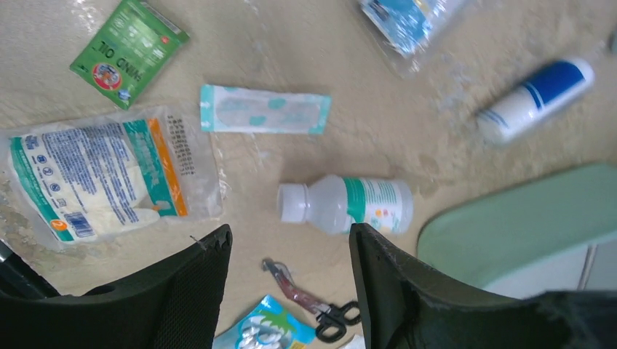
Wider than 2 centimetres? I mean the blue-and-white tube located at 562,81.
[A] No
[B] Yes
B
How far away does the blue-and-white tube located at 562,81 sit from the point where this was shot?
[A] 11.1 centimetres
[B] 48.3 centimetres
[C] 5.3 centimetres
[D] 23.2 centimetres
D
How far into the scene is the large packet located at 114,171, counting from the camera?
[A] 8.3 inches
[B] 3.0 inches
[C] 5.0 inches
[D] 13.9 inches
A
